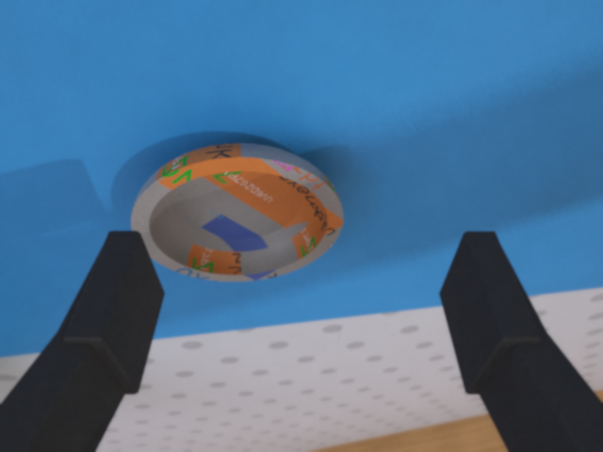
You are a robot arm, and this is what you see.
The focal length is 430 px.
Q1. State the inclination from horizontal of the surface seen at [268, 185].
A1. Approximately 0°.

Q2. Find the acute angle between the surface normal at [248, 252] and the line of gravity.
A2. Approximately 51°.

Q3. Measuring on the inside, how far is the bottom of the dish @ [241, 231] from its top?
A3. Approximately 1.1 centimetres.

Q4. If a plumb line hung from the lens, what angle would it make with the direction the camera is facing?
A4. Approximately 55°.

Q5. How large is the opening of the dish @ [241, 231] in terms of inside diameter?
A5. Approximately 5.4 centimetres.

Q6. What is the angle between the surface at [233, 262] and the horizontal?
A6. Approximately 68°.

